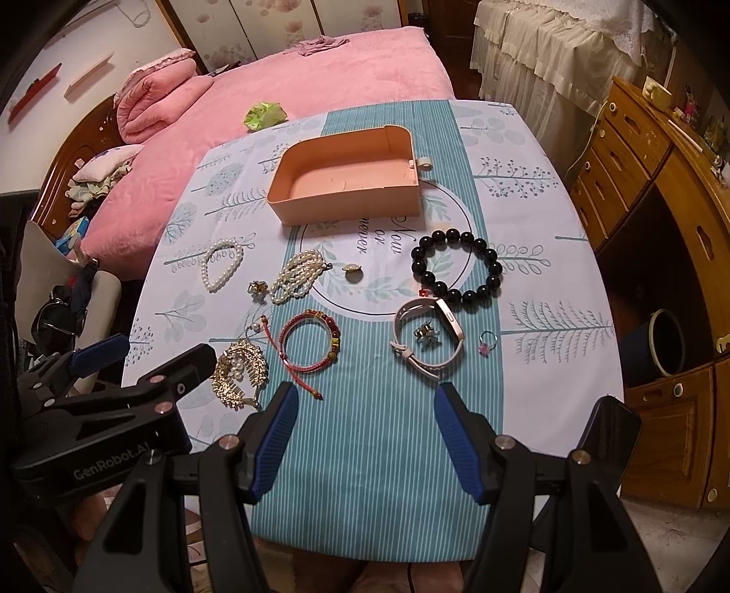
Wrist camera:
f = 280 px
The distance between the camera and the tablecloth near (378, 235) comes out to 0.30 metres.
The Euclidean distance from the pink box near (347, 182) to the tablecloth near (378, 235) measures 0.10 metres.
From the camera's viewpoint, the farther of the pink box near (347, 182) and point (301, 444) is the pink box near (347, 182).
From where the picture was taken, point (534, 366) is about 0.22 metres away.
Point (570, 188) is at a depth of 0.89 metres.
